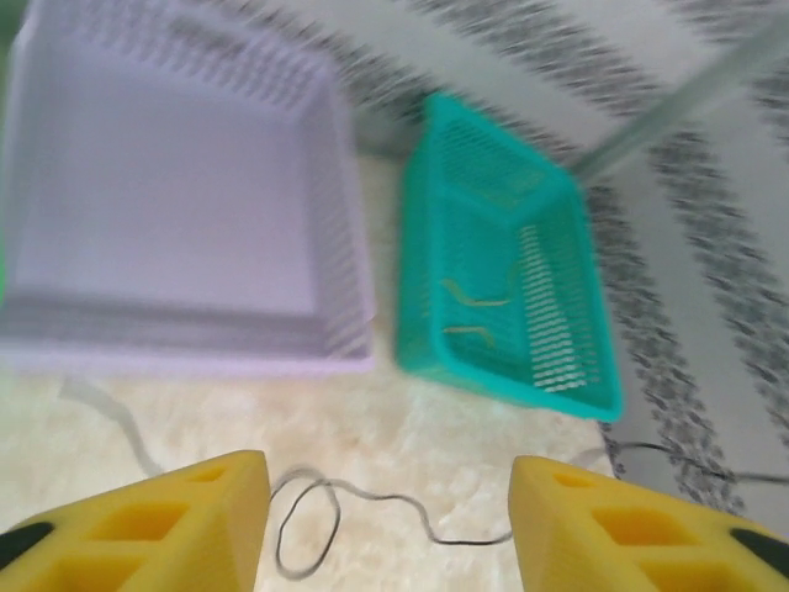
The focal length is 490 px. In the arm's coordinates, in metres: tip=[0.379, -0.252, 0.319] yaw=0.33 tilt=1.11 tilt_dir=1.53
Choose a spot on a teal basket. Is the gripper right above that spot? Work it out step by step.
Teal basket: pixel (493, 376)
Going straight down, the gripper lands at: (108, 550)
Offset right in the picture ≈ 0.244 m
Offset up in the picture ≈ 0.138 m
Picture right, in the arm's axes = (cos(yaw), sin(yaw)) = (cos(0.33), sin(0.33)) = (0.946, 0.324)
Picture up, in the arm's axes = (-sin(yaw), cos(yaw)) = (-0.324, 0.946)
Move = offset right · picture right + offset up · picture up = 0.244 · (0.946, 0.324) + 0.138 · (-0.324, 0.946) = (0.186, 0.210) m
Goal = tip + move = (0.379, -0.252) + (0.186, 0.210) = (0.565, -0.042) m
Distance to move = √(0.186² + 0.210²) = 0.281 m
Lined up (within 0.02 m)? 0.281 ≥ 0.02, so no
